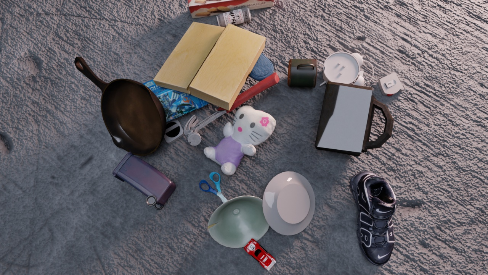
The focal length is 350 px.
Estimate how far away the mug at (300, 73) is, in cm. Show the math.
Edges: (287, 73), (316, 73)
Physical span across the view ≈ 8.5 cm
Apparent span = 316 − 287 = 29 px
Depth = focal length × physical span / apparent span = 350 × 8.5 / 29 = 102.6 cm
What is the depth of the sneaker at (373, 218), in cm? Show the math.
Edges: (368, 171), (380, 265)
Physical span across the view ≈ 24.7 cm
Apparent span = √((380 − 368)² + (265 − 171)²) = 95 px
Depth = focal length × physical span / apparent span = 350 × 24.7 / 95 = 91.0 cm
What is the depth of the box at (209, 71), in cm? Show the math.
Edges: (231, 24), (192, 95)
Physical span across the view ≈ 23.7 cm
Apparent span = √((231 − 192)² + (95 − 24)²) = 81 px
Depth = focal length × physical span / apparent span = 350 × 23.7 / 81 = 102.4 cm
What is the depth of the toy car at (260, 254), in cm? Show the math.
Edges: (247, 243), (272, 266)
Physical span across the view ≈ 9.4 cm
Apparent span = √((272 − 247)² + (266 − 243)²) = 34 px
Depth = focal length × physical span / apparent span = 350 × 9.4 / 34 = 96.8 cm
